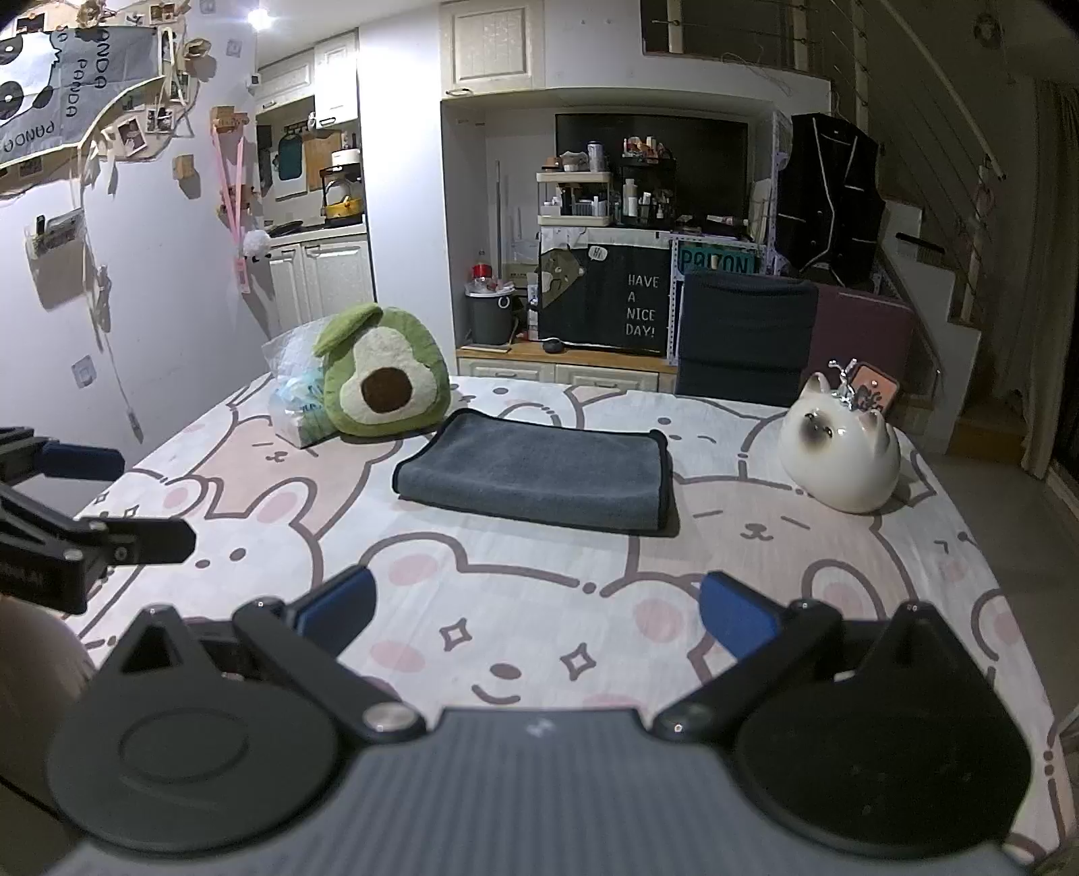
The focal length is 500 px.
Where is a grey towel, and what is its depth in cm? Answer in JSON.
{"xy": [485, 463], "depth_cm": 59.9}
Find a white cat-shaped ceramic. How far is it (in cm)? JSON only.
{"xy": [841, 454], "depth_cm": 49.2}
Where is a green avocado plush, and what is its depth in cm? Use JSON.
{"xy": [388, 378], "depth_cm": 65.5}
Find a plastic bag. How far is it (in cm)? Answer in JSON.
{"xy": [297, 412], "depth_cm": 64.4}
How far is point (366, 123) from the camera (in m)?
1.94
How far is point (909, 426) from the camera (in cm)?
203.3
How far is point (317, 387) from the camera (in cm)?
66.6
